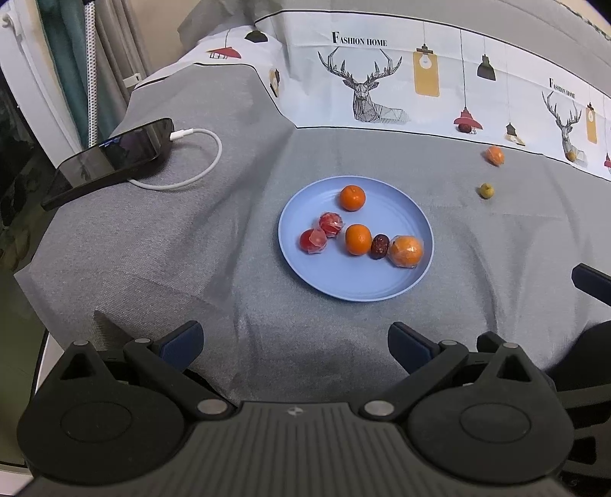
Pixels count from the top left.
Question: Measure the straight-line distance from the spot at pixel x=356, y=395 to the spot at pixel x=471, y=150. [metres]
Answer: ~0.52 metres

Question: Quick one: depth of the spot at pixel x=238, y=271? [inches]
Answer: ~13 inches

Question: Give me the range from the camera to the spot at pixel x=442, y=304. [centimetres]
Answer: ~31 centimetres

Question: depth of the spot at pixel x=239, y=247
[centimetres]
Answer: ~33 centimetres

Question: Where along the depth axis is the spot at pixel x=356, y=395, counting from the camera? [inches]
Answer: ~10 inches

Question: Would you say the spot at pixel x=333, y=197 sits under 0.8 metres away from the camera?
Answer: yep

